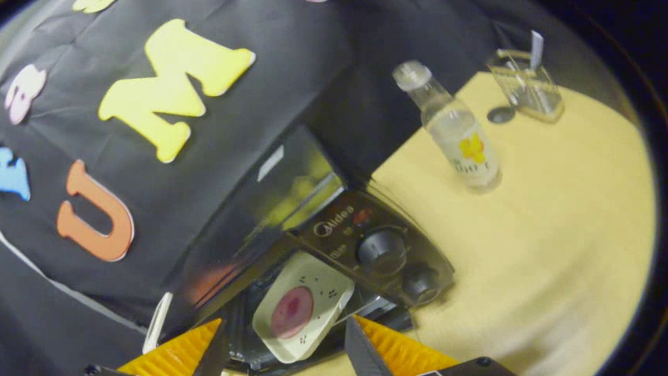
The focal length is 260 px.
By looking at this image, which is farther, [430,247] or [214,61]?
[214,61]

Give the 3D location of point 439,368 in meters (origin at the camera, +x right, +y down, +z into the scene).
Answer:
(0.052, 0.081, 0.073)

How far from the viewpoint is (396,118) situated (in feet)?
1.83

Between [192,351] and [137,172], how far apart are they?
57.9 centimetres

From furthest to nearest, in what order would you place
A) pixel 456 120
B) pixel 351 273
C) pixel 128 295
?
pixel 128 295, pixel 456 120, pixel 351 273

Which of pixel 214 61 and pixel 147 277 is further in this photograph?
pixel 147 277

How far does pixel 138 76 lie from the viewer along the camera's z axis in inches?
16.28

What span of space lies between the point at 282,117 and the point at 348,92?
15.8 centimetres

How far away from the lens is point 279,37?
0.45 meters

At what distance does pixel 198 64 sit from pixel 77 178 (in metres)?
0.48

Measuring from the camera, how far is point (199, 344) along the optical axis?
0.274 feet

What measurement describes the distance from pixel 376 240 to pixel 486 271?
16.9 cm

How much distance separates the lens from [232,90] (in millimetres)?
485

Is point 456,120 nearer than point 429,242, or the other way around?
point 429,242

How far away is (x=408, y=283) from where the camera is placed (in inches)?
7.75

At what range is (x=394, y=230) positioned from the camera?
0.17 meters

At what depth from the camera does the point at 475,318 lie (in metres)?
0.20

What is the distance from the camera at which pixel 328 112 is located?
0.54 metres

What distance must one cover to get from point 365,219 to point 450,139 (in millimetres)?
177

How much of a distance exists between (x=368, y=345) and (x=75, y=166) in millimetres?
773

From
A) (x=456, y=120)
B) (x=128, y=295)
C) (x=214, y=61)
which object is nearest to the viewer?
(x=456, y=120)

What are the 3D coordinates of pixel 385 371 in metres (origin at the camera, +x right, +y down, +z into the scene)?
(0.026, 0.080, 0.073)

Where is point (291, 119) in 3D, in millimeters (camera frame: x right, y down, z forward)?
(-87, -173, 531)
